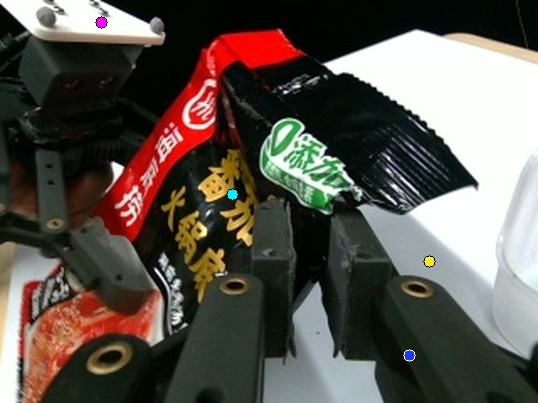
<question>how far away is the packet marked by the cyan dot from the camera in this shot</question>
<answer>About 0.148m.</answer>
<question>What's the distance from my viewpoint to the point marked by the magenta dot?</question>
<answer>About 0.179m.</answer>
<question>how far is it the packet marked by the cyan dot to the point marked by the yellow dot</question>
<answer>About 0.132m.</answer>
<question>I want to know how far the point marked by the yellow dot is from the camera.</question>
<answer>About 0.213m.</answer>
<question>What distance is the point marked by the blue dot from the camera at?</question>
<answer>About 0.056m.</answer>
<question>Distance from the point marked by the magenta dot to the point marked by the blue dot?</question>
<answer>About 0.196m.</answer>
